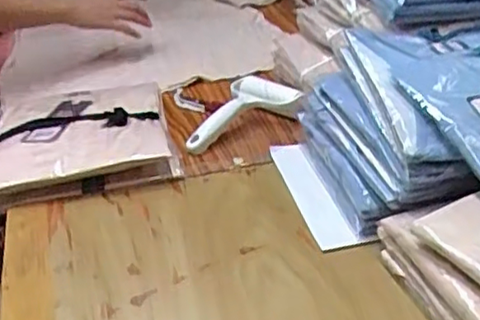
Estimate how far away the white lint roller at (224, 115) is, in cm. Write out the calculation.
Edge pixels: (187, 139), (303, 96)
True size ≈ 17.4 cm
Apparent size = √((303 - 187)² + (139 - 96)²) = 124 px
Focal length ≈ 620 px
Distance from the camera = focal length · true size / apparent size = 620 · 17.4 / 124 = 87.0 cm
